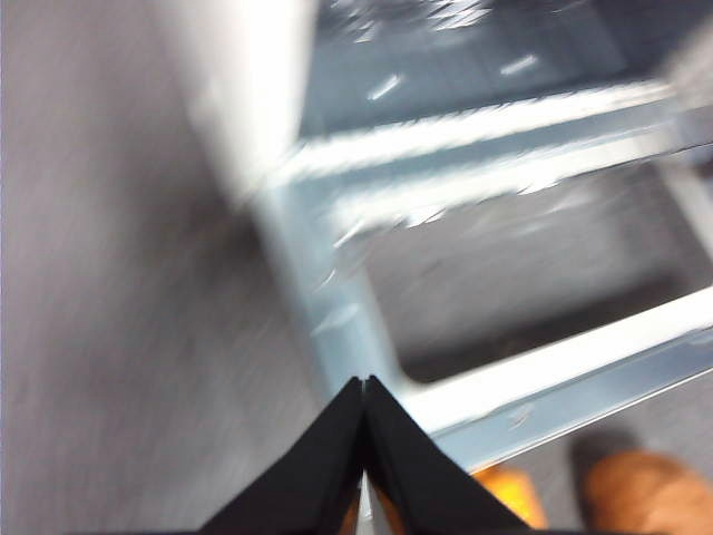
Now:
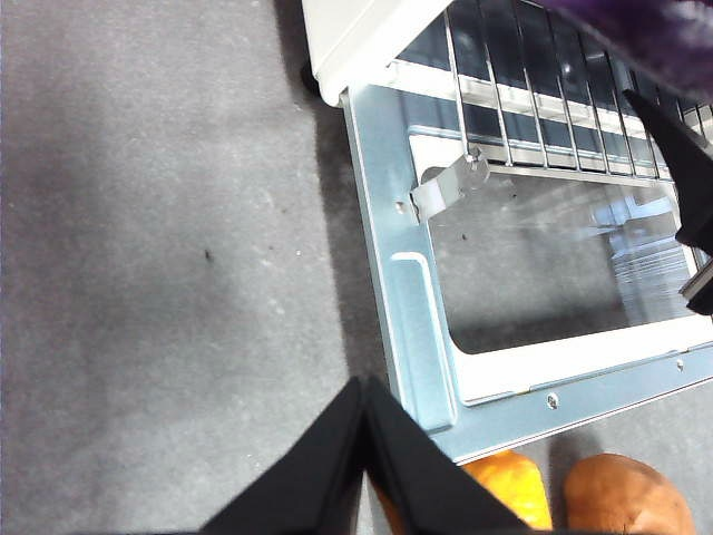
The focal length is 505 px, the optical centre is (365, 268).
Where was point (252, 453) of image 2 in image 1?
hidden
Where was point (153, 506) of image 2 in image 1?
out of view
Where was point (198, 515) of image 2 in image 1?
out of view
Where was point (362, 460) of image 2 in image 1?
on the gripper
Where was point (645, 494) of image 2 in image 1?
[659, 493]
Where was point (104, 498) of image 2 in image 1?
out of view
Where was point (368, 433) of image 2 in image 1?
on the gripper
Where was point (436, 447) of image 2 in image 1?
on the gripper
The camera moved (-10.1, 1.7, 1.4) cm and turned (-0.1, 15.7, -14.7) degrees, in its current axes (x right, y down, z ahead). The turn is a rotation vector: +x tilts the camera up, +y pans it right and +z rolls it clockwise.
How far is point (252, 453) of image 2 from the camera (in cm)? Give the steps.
Same point in image 1: hidden, so can't triangulate
Depth by eye ≈ 20.0 cm
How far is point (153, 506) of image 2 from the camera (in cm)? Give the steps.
Same point in image 1: out of view, so can't triangulate
Depth by eye ≈ 17.8 cm
